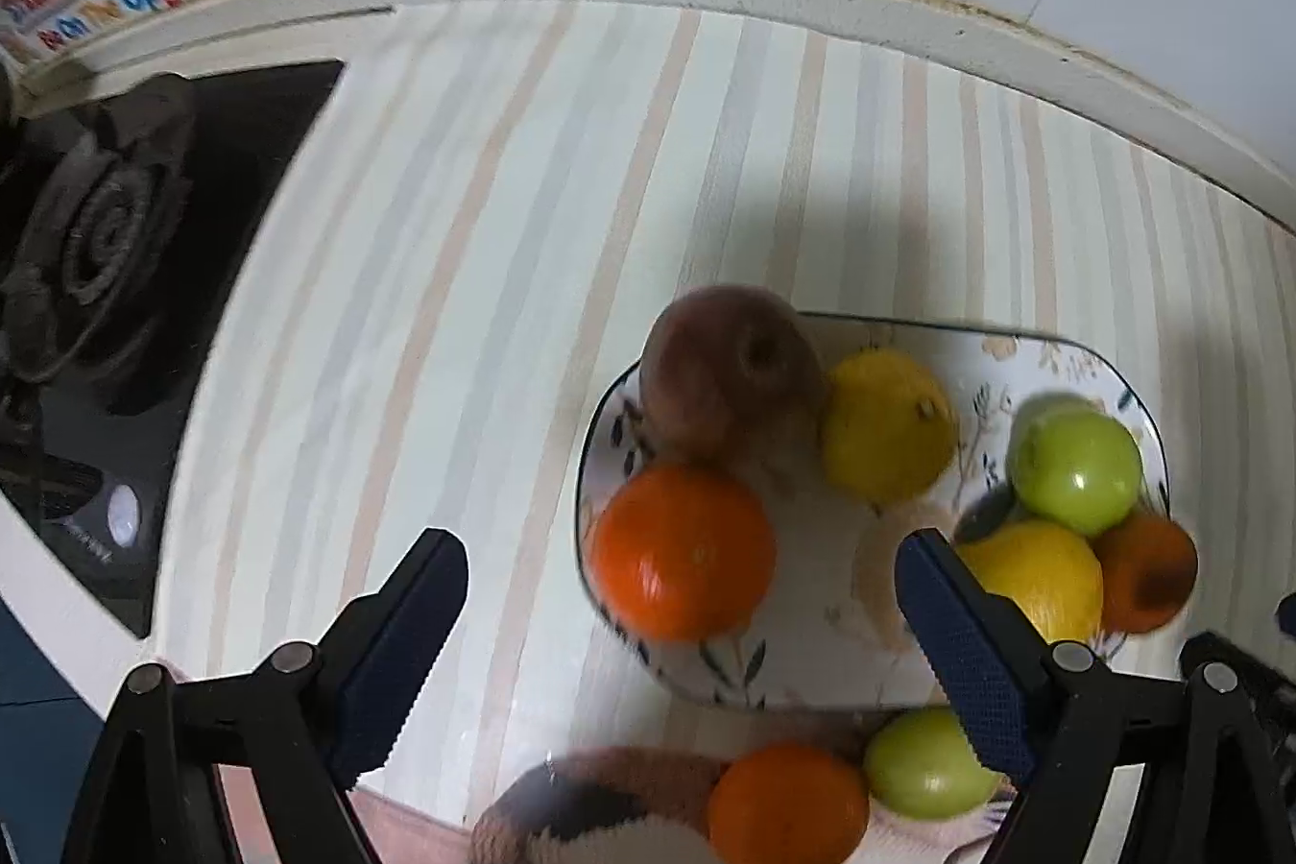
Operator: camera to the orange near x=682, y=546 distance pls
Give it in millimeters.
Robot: around 180 mm
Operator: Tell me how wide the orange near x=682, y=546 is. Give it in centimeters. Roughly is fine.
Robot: around 6 cm
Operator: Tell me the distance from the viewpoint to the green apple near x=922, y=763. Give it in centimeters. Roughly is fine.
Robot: around 17 cm
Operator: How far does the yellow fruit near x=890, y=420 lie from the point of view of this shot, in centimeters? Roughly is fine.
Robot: around 19 cm
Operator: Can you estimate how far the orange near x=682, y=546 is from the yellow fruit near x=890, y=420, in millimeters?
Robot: around 80 mm
